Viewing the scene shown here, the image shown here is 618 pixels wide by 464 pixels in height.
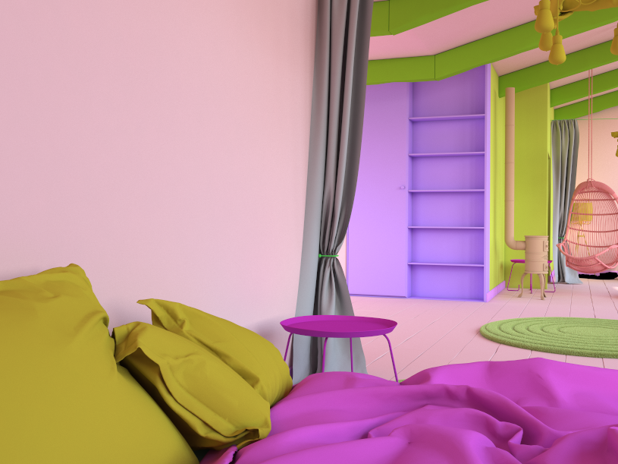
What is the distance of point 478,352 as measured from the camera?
5030mm

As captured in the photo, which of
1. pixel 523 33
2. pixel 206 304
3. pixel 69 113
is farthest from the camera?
pixel 523 33

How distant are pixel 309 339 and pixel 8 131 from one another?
8.01 ft

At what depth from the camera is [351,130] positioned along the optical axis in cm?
430

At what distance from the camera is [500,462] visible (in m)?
1.60

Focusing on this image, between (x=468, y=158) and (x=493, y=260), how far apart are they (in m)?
1.45

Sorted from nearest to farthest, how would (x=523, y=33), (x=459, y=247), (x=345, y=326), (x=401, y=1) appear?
(x=345, y=326) < (x=401, y=1) < (x=523, y=33) < (x=459, y=247)

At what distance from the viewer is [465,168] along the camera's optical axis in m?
8.64

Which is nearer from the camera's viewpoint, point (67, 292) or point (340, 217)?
point (67, 292)

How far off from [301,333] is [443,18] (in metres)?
4.52

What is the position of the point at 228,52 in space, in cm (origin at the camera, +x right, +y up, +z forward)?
(-39, 87, 325)

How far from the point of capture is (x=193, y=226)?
9.80ft

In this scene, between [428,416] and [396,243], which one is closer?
[428,416]

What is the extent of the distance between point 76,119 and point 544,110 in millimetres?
9086

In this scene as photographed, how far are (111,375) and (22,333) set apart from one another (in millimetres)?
233

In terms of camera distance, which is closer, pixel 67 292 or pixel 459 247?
pixel 67 292

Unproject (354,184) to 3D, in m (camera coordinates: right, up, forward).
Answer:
(0.29, 0.30, 4.23)

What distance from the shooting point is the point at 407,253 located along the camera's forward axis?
8.71 metres

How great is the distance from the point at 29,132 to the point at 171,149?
30.6 inches

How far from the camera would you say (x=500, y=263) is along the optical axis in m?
9.88

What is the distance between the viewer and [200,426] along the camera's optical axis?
6.06 feet

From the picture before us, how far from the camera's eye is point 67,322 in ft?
5.47

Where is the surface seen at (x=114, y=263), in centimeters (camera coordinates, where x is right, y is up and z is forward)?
(-71, -12, 249)
